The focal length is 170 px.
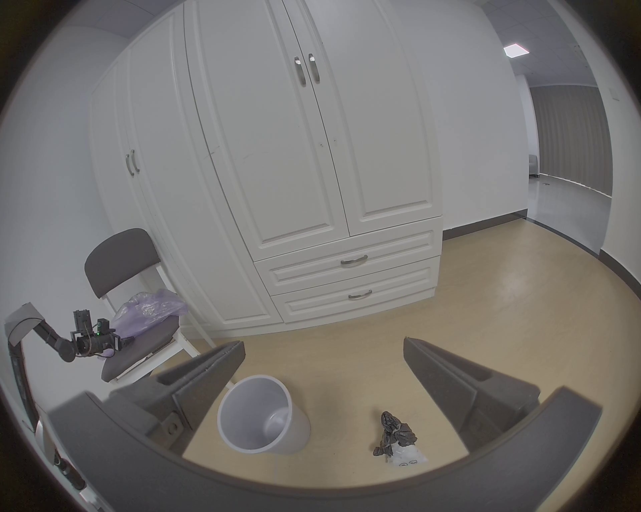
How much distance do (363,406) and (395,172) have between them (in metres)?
0.821

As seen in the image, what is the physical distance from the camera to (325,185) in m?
0.559

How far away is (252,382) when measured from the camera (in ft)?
1.427

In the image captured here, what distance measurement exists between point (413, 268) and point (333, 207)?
0.448 meters

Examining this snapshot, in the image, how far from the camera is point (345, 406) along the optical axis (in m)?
0.489

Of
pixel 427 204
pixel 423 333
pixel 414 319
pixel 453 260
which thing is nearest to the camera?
pixel 427 204

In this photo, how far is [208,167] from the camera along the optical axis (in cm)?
50.6

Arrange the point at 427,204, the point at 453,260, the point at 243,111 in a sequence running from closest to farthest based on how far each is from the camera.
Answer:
the point at 243,111
the point at 427,204
the point at 453,260

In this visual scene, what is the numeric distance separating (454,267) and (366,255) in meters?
0.751

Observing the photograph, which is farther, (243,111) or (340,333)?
(340,333)

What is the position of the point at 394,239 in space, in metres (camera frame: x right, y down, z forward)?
(0.292, -0.067, 0.651)

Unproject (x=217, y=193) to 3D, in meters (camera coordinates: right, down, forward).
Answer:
(-0.374, -0.229, 0.551)

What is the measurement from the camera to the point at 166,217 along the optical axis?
0.574 metres

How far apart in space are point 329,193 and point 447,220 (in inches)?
45.99

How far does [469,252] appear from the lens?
1.024m

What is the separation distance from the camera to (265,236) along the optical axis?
0.633 meters

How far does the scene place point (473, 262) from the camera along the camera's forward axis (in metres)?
0.926

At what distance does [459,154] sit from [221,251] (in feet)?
5.399

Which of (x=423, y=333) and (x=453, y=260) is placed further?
(x=453, y=260)

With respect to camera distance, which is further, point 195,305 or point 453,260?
point 453,260

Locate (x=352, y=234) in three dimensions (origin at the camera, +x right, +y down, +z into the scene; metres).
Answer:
(0.120, -0.082, 0.640)

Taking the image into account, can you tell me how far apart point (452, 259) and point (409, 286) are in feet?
1.877

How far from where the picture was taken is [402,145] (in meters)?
0.495
